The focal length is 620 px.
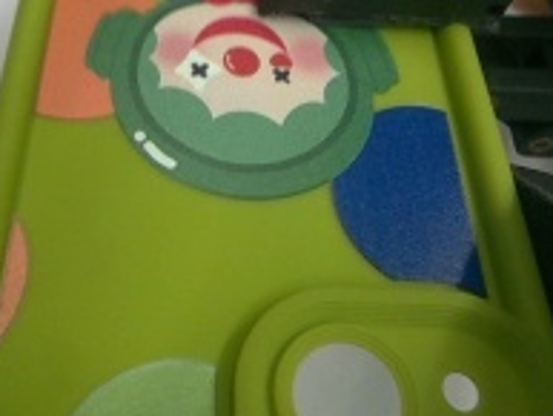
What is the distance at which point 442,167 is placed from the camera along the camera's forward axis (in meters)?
0.087

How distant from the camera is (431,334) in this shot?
0.076 metres

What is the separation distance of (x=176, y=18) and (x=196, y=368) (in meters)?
0.050

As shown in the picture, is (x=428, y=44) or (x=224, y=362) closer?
(x=224, y=362)

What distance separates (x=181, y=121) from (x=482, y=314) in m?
0.044

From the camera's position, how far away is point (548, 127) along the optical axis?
5.50 inches

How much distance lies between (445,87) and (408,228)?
0.023m

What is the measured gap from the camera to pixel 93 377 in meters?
0.069

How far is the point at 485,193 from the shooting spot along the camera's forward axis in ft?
0.280

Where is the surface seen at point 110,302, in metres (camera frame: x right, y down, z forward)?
(-0.020, 0.011, 0.072)

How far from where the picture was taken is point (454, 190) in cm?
8.6

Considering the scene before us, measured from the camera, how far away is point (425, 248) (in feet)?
0.269

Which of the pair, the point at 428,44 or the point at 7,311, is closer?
the point at 7,311

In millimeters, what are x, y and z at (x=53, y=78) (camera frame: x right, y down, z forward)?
(-31, -18, 82)

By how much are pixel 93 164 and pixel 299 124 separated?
28 millimetres

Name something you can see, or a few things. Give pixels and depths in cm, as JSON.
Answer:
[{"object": "case", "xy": [222, 245], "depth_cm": 7.7}]

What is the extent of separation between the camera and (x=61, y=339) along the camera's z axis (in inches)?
2.74
